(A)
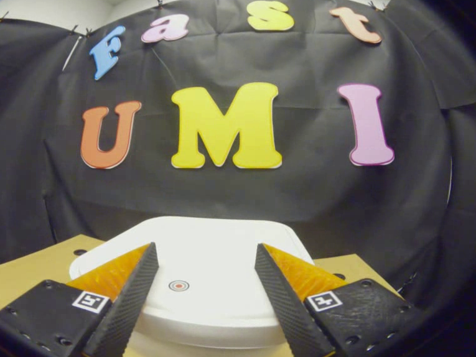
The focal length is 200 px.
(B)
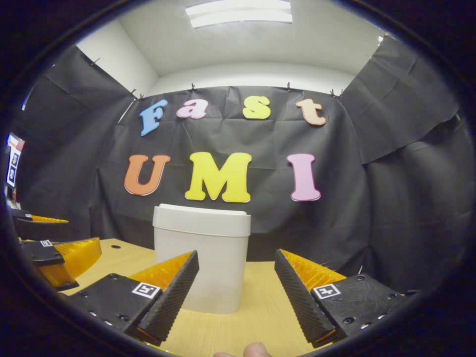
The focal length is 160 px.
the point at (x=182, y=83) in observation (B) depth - 61 inches
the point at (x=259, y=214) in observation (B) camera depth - 30 inches
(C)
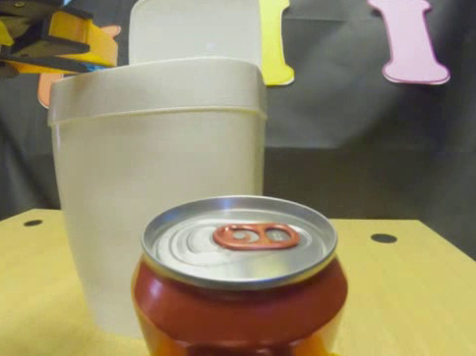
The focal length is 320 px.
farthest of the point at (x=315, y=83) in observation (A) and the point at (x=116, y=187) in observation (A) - the point at (x=116, y=187) in observation (A)
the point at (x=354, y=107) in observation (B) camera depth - 29 inches
